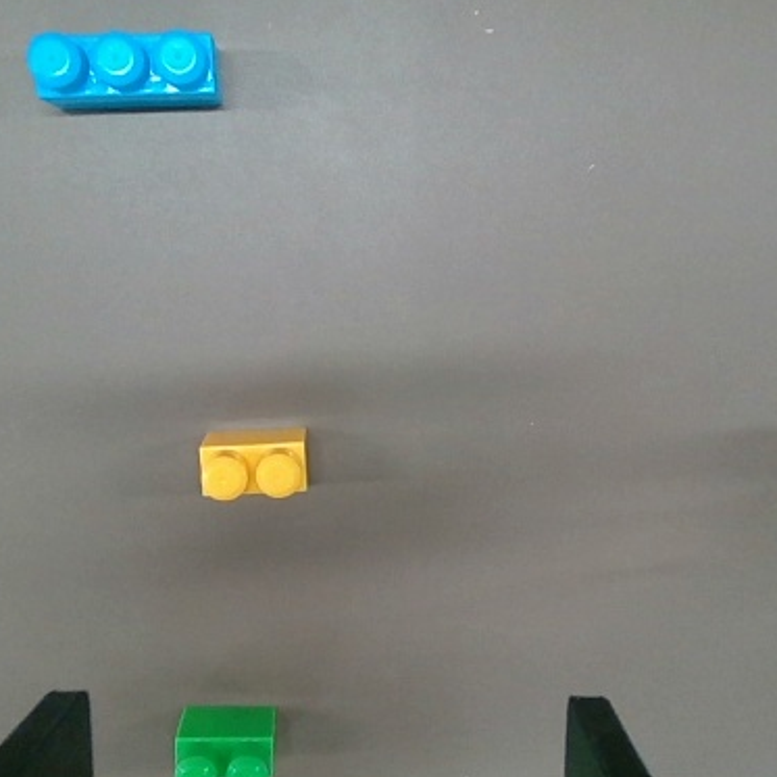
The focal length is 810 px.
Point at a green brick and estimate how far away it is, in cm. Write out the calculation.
Position in the image: (226, 753)
Edge pixels: (176, 749), (276, 749)
Size in the image = 276 - 176 = 100 px
Actual size ≈ 6.4 cm
Distance = focal length × actual size / size in the image = 810 × 6.4 / 100 = 51.8 cm
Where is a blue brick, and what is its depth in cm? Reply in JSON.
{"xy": [123, 69], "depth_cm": 41.8}
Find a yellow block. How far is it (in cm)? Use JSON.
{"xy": [257, 467], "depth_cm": 48.0}
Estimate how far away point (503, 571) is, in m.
0.554
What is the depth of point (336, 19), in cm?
46.7
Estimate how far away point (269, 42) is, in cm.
46.6
